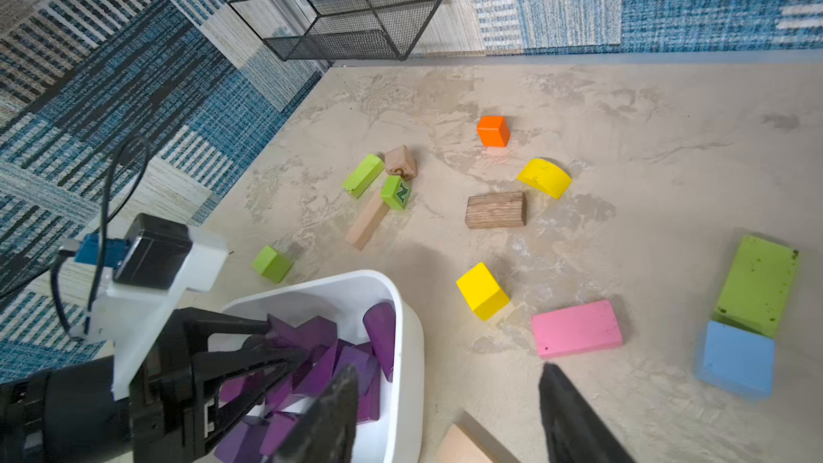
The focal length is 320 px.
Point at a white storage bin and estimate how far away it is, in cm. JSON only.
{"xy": [339, 297], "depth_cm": 32.2}
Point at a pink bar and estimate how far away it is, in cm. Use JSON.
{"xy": [573, 331], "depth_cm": 24.1}
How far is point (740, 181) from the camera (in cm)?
26.2
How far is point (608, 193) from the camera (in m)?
0.303
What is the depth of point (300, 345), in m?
0.294
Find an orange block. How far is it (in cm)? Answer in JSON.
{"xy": [494, 133], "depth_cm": 37.1}
